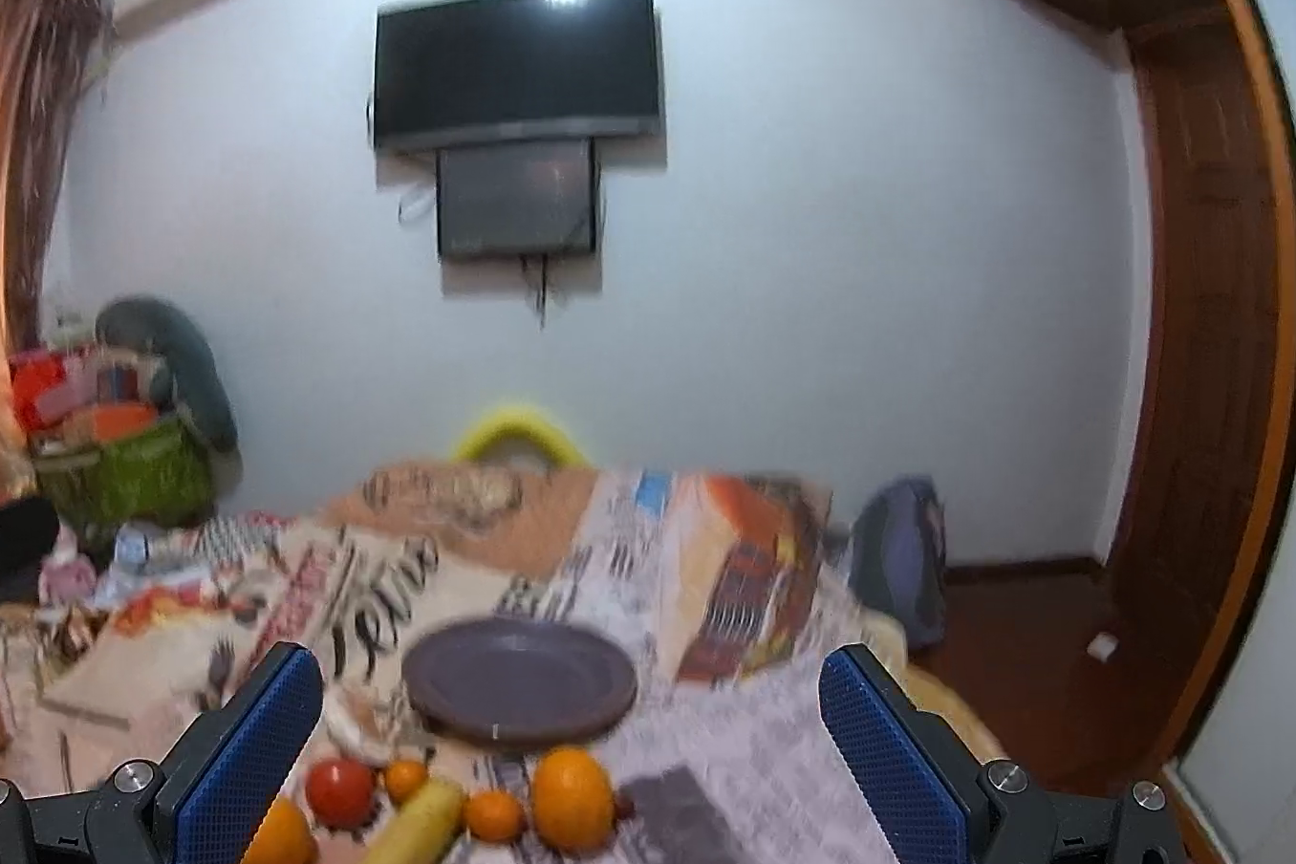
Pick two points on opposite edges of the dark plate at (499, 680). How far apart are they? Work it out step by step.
True size ≈ 18.4 cm
Edge pixels: (406, 681), (635, 681)
Size in pixels = 635 − 406 = 229 px
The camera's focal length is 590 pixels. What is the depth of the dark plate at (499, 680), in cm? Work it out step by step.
Distance from the camera = focal length × true size ÷ size in pixels = 590 × 18.4 ÷ 229 = 47.4 cm
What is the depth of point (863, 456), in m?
1.507
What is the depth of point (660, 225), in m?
1.355
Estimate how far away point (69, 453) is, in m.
1.180
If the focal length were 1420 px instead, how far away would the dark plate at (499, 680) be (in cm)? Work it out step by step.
Distance from the camera = focal length × true size ÷ size in pixels = 1420 × 18.4 ÷ 229 = 114.1 cm
